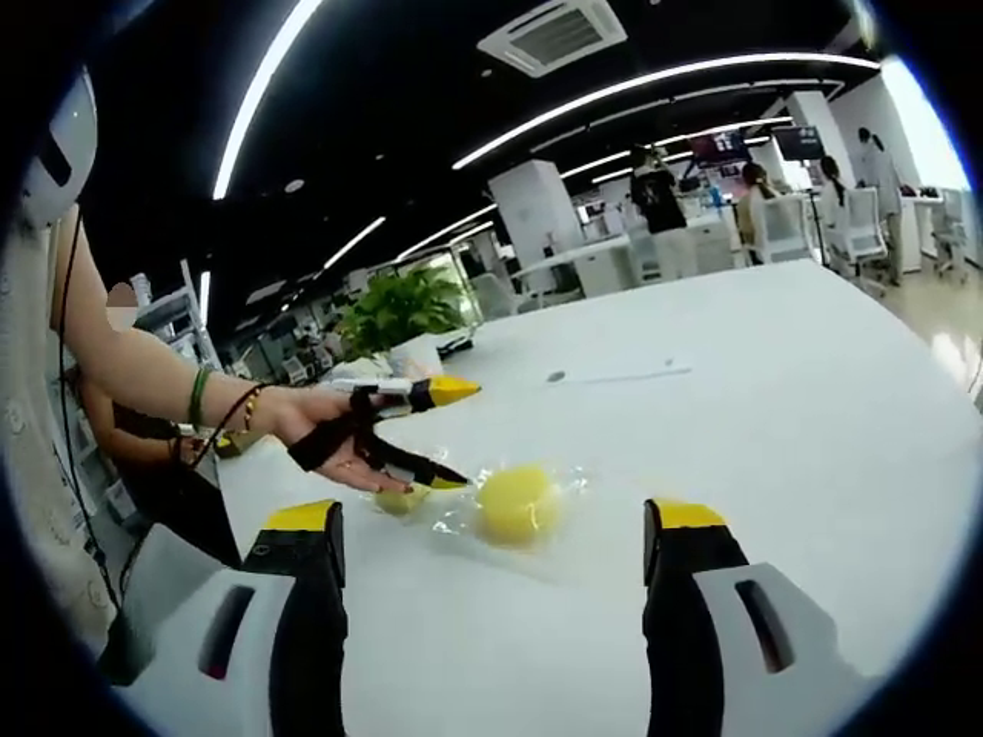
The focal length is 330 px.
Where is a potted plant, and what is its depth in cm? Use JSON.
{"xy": [397, 318], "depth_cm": 79.5}
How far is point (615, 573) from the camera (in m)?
0.201
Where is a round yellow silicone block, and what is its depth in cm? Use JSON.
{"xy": [516, 498], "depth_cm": 28.4}
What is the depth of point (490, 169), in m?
5.136
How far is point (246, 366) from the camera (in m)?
4.915
